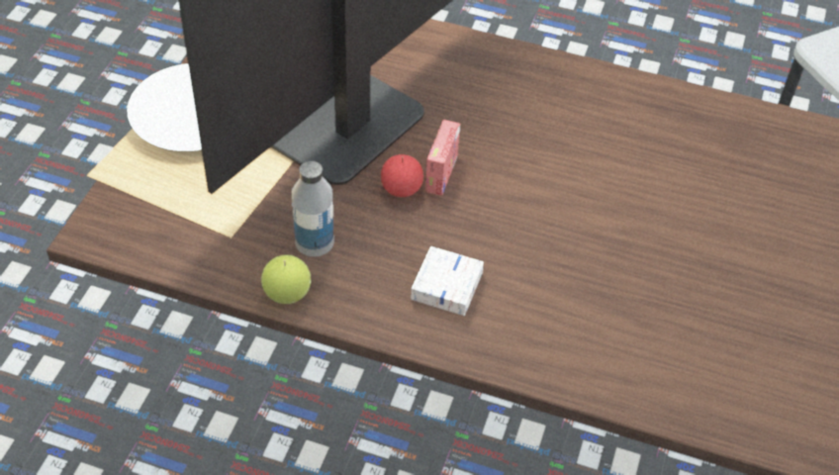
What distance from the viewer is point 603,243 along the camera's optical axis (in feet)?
5.554

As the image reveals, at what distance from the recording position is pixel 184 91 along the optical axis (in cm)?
186.1

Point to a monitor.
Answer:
[293,75]

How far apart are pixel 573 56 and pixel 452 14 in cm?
137.7

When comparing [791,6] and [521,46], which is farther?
[791,6]

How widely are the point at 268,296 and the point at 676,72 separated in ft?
6.173

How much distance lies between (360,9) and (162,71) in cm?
39.9

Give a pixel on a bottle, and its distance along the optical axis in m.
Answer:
(313,211), 1.587 m

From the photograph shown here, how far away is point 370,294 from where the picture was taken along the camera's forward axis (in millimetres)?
1620

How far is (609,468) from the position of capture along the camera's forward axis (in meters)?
2.373

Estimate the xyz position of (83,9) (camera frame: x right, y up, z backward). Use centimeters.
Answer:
(-92.8, 63.0, -324.4)

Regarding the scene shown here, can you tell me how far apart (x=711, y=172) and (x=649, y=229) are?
0.527ft

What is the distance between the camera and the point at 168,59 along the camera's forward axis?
10.243 feet

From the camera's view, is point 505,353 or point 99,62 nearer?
point 505,353

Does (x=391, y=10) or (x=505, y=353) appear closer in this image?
(x=505, y=353)

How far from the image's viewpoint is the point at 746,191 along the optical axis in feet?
5.805

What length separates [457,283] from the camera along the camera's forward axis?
160.5 centimetres

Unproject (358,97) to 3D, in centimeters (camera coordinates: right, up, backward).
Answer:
(-9.1, 20.9, -175.8)

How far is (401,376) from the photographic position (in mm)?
2499
